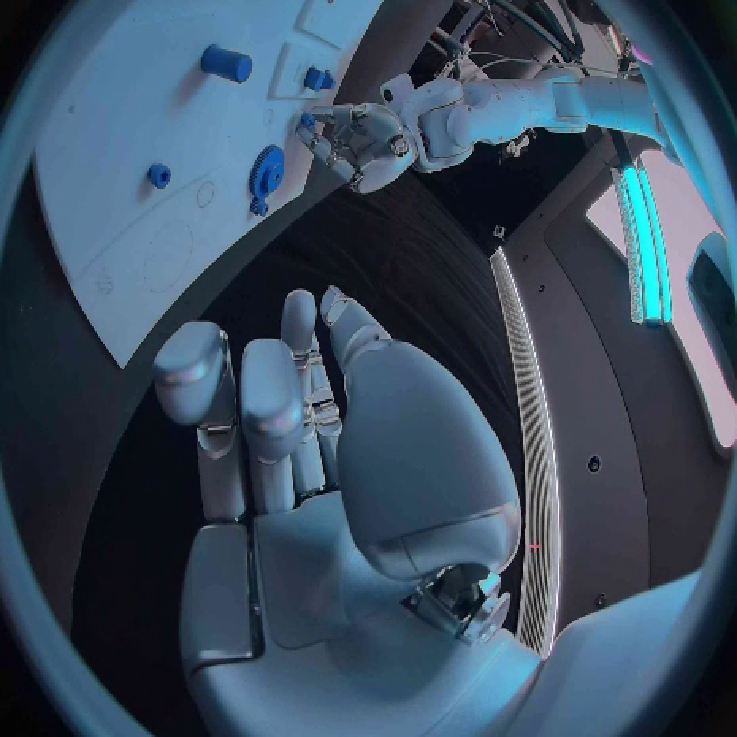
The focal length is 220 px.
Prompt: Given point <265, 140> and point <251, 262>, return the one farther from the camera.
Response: Point <251, 262>

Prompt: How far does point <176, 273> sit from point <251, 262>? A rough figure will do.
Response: 204mm

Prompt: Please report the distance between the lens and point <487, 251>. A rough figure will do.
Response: 2552mm

